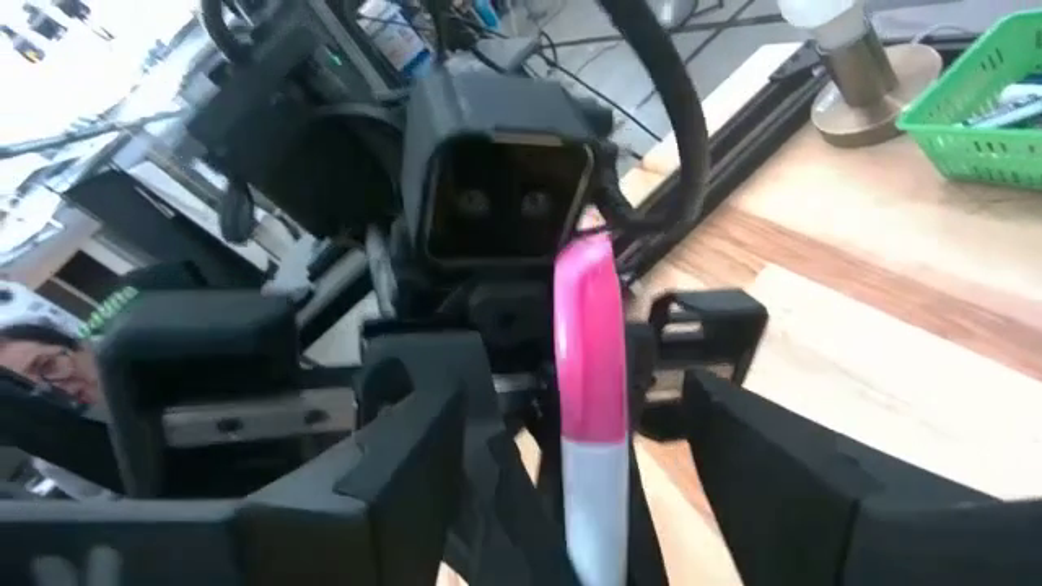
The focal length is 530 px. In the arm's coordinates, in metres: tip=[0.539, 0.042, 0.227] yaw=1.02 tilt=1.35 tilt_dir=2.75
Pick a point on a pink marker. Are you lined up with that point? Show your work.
Pink marker: at (588, 295)
Going straight down, the gripper lands at: (573, 386)
Error right in the picture ≈ 0.012 m
Error up in the picture ≈ 0.006 m
Picture right, in the arm's axes = (cos(yaw), sin(yaw)) = (cos(1.02), sin(1.02)) = (0.523, 0.852)
Picture up, in the arm's axes = (-sin(yaw), cos(yaw)) = (-0.852, 0.523)
Move = error right × picture right + error up × picture up = 0.012 × (0.523, 0.852) + 0.006 × (-0.852, 0.523) = (0.001, 0.013) m
Target = tip + move = (0.539, 0.042) + (0.001, 0.013) = (0.540, 0.055) m
Length of the move = √(0.001² + 0.013²) = 0.013 m
Lined up (within 0.02 m)? 0.013 < 0.02, so yes
